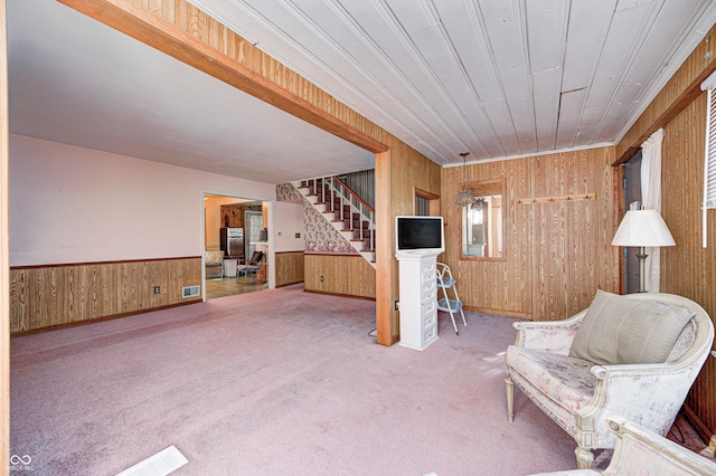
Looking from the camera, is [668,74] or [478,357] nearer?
[668,74]

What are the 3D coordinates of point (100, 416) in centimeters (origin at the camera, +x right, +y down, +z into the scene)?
(-180, 125, 213)

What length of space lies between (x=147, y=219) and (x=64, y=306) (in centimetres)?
164

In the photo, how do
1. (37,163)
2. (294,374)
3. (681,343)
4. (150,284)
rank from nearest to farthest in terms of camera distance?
(681,343)
(294,374)
(37,163)
(150,284)

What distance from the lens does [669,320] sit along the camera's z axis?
1.67 m

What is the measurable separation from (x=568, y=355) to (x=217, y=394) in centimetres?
267

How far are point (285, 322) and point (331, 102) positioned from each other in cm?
311

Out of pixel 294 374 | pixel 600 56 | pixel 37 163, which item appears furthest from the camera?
pixel 37 163

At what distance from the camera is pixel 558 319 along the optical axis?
434 centimetres

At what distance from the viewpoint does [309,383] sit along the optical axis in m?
2.58

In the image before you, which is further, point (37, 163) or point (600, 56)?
point (37, 163)

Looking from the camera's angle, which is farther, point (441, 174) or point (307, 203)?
point (307, 203)

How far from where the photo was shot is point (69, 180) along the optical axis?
4.32 m

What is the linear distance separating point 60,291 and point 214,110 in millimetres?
3554

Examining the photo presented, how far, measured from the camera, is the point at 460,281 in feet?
16.6

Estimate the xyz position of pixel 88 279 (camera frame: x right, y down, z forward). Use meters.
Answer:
(-3.97, 0.62, 4.48)

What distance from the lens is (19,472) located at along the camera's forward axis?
1611 millimetres

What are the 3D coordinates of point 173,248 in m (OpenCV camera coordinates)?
(-3.32, 0.19, 5.48)

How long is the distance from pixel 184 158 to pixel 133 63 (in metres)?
2.87

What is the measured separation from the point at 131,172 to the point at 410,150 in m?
4.43

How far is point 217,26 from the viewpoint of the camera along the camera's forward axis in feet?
5.53

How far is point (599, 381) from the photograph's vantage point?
1.49 meters

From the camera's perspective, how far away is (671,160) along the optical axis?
2.37 meters
